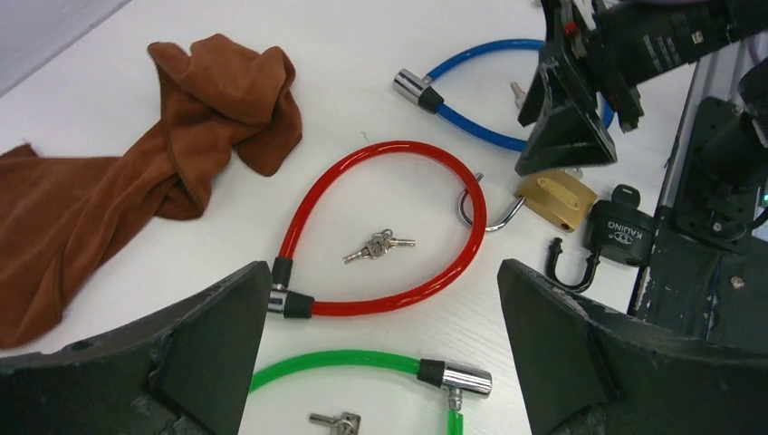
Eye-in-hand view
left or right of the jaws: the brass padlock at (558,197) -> Pretty sure it's right.
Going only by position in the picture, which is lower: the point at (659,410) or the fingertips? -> In the picture, the point at (659,410) appears lower than the fingertips.
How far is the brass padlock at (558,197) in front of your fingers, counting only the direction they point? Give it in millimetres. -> 181 millimetres forward.
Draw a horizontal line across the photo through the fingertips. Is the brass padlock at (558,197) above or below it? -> The brass padlock at (558,197) appears above the fingertips in the photo.
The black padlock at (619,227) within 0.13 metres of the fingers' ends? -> No
